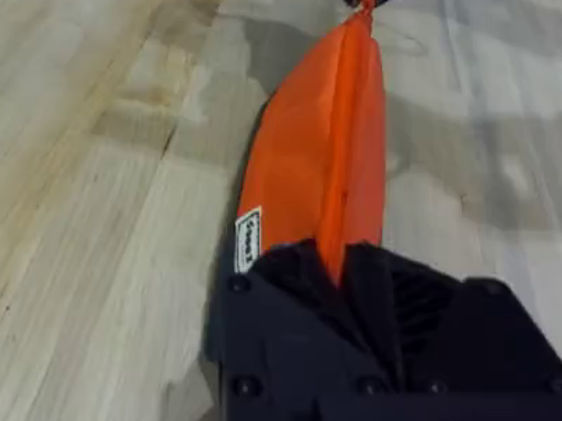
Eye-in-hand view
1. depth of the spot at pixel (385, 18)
52.1 cm.
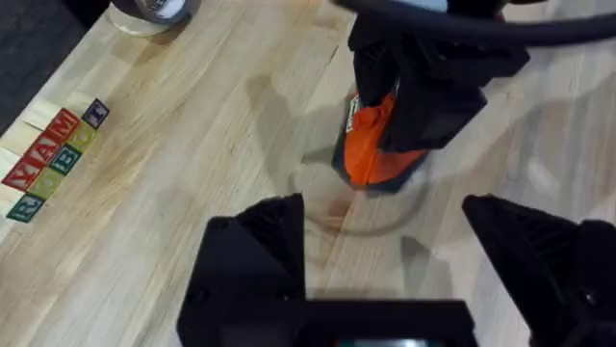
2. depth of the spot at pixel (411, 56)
19.4 cm.
